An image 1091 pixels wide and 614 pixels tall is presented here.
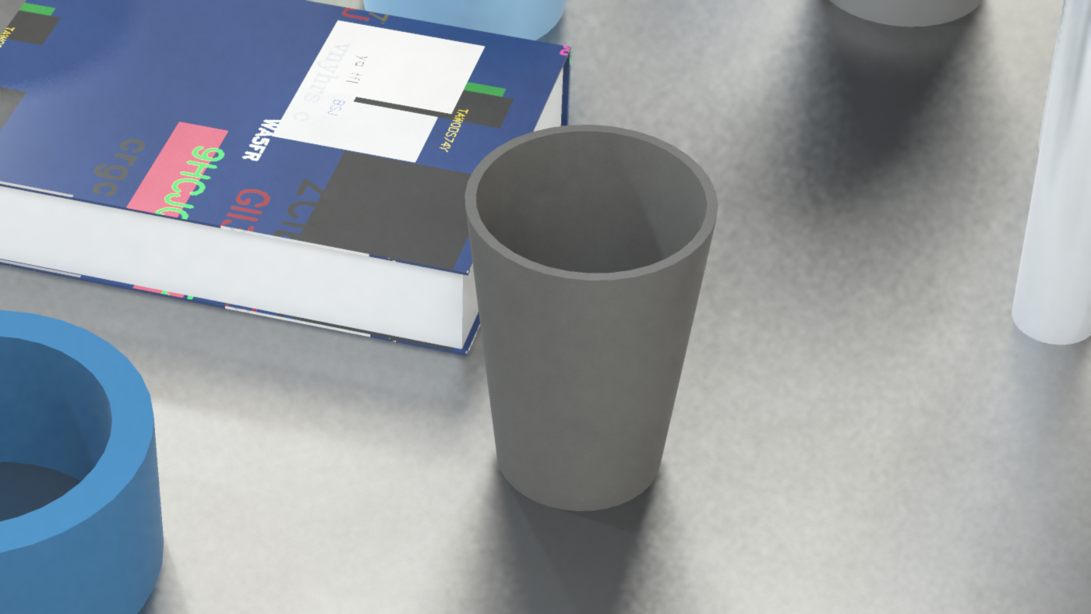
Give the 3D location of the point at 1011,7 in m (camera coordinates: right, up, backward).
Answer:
(0.166, 0.107, -1.027)

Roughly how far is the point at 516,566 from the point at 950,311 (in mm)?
177

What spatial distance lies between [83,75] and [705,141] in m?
0.205

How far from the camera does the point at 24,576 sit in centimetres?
74.6

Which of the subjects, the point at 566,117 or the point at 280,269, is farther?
the point at 566,117

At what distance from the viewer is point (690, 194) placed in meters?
0.797

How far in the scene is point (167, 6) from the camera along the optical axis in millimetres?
955

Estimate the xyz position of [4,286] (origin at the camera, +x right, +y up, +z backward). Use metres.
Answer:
(-0.168, 0.006, -0.893)

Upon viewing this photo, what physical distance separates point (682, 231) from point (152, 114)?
0.646 ft

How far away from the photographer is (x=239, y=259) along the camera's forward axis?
0.876 m

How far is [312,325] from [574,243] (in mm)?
100

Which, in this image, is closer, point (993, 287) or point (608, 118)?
point (993, 287)

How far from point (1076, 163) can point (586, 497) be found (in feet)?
0.571

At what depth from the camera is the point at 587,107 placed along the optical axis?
0.974 m

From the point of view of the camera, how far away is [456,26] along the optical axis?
3.238 ft

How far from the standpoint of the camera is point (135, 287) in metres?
0.893

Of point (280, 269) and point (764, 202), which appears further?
point (764, 202)

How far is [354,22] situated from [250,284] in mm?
115

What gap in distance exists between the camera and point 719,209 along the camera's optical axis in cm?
93.3

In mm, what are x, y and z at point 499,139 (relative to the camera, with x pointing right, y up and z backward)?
(-15, 53, -904)

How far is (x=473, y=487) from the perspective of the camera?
830mm
